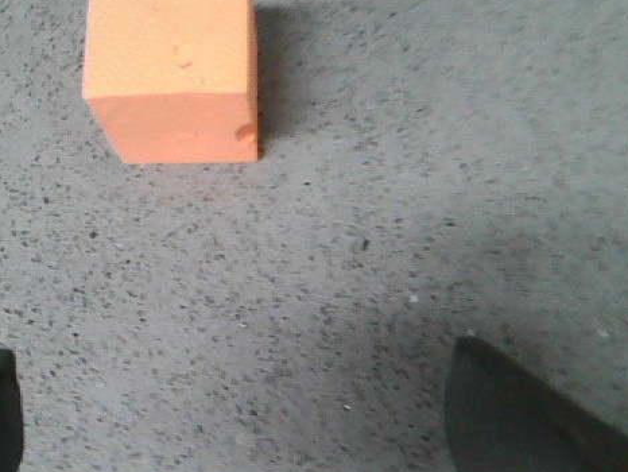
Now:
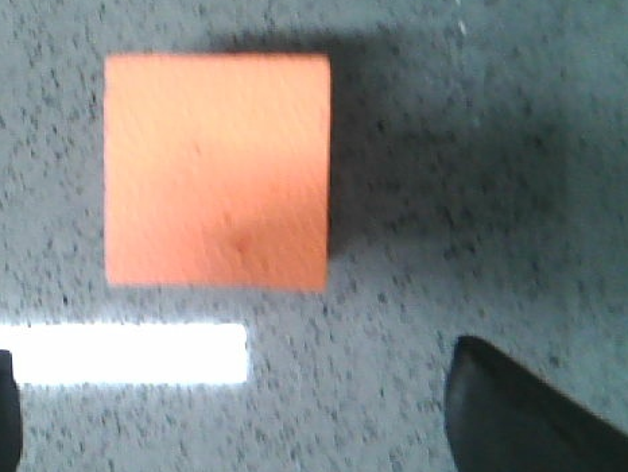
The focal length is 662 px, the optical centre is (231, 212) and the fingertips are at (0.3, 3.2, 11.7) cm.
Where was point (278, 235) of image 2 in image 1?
[212, 57]
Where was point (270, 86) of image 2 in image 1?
out of view
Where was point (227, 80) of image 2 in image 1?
out of view
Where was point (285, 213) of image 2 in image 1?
[216, 43]
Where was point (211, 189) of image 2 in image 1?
[164, 32]
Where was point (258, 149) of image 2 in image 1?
[197, 5]
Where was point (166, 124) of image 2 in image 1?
out of view
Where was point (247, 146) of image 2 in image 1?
[189, 4]
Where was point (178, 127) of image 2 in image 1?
out of view
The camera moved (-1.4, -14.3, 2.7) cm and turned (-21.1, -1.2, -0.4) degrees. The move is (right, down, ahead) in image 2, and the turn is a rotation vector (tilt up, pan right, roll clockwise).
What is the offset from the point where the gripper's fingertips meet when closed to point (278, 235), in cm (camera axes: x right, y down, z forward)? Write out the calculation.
Same point in image 1: (212, 57)
Lens distortion: small
With the camera's turn undone = (212, 57) rotated by (21.1, 1.2, 0.4) degrees = (226, -239)
Shift in y = -239 − 235 = -474 px
Pixels from centre = -239 − 212 = -451 px
Depth = (focal length × move down − pixels from centre × move ahead) / shift = (662 × (-14.3) − (-451) × 2.7) / (-474) = (-9466.6 − (-1217.7)) / (-474) = -8248.9 / (-474) = 17.4 cm
Right of the camera = (x − centre x) × depth / focal length = (278 − 231) × 17.4 / 662 = 1.2 cm
Down from the camera = (y − centre y) × depth / focal length = (235 − 212) × 17.4 / 662 = 0.6 cm
From the fingertips = (right, down, depth) − fingertips = (1.2, 0.6, 17.4) − (0.3, 3.2, 11.7) = (0.9, -2.6, 5.7) cm
If I closed now, would that point be between the fingertips? no
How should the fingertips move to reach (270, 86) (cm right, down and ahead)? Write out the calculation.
Same point in image 1: out of view, so can't triangulate
Estimated depth ≈ 17.4 cm
Right of the camera = (x − centre x) × depth / focal length = (270 − 231) × 17.4 / 662 = 1.0 cm
Down from the camera = (y − centre y) × depth / focal length = (86 − 212) × 17.4 / 662 = -3.3 cm
From the fingertips = (right, down, depth) − fingertips = (1.0, -3.3, 17.4) − (0.3, 3.2, 11.7) = (0.7, -6.5, 5.7) cm
If I closed now, would that point be between the fingertips? no
